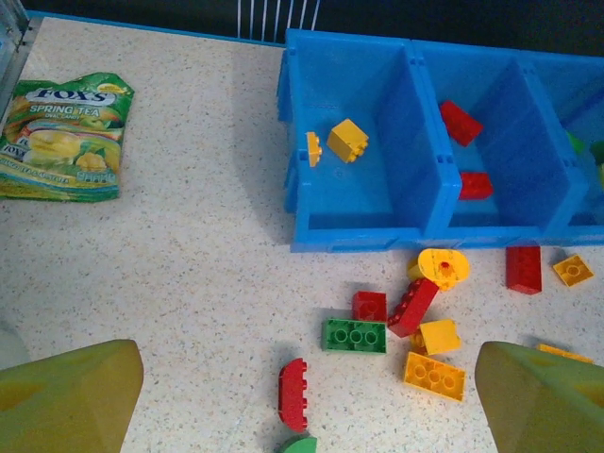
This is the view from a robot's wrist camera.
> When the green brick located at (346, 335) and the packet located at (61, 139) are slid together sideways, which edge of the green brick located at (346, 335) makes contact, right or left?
Left.
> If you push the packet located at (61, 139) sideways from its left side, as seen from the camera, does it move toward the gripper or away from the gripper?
Toward the gripper.
